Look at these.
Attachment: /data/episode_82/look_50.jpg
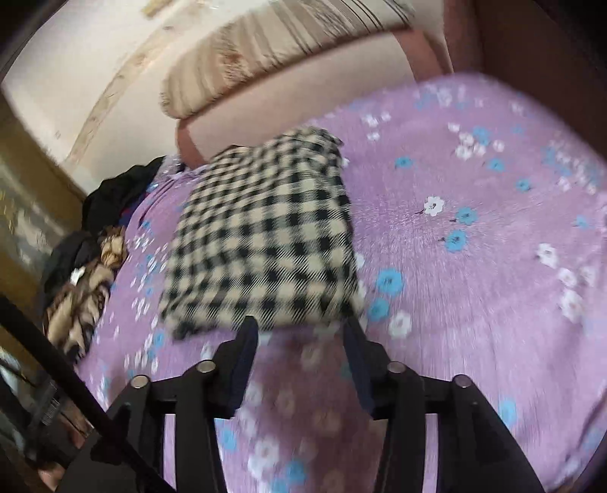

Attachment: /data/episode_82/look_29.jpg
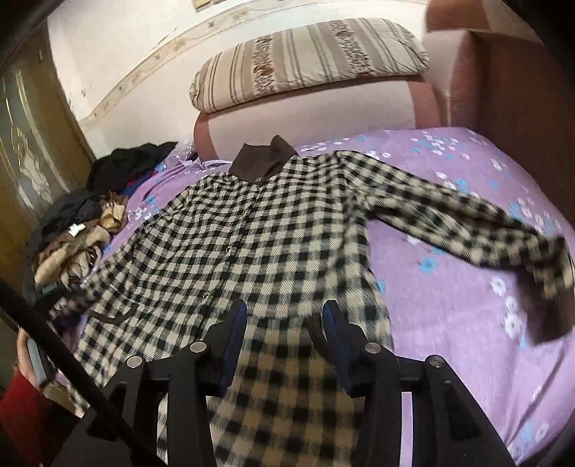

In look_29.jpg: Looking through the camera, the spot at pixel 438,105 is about 0.443 m away.
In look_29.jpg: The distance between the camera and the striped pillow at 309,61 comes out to 0.443 m.
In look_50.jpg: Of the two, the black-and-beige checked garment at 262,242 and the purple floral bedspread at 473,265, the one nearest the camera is the purple floral bedspread.
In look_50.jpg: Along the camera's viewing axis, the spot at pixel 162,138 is 0.796 m out.
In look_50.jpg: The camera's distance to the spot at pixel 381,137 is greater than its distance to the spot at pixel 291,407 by 0.148 m.
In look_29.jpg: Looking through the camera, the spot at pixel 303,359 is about 0.175 m away.
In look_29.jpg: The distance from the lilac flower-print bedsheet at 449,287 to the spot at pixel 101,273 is 0.580 m.
